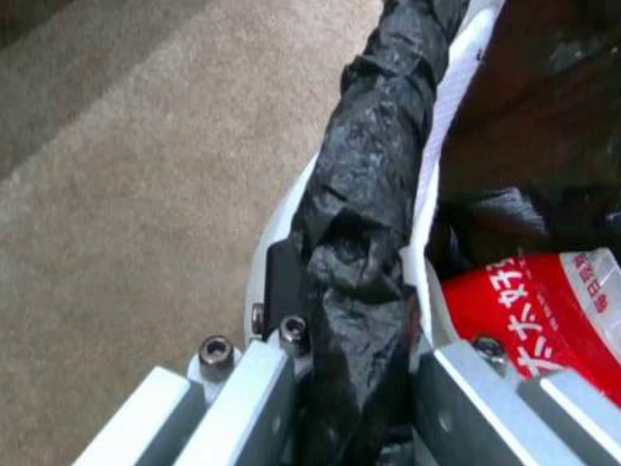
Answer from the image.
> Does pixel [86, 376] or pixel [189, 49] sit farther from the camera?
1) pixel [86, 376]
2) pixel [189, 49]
2
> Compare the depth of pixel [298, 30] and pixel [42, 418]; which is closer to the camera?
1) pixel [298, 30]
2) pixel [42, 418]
2
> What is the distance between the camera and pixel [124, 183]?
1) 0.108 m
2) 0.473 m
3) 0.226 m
2
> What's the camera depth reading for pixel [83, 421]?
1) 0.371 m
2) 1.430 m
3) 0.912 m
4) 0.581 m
1
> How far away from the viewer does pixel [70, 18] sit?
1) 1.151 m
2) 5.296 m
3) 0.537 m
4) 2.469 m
3
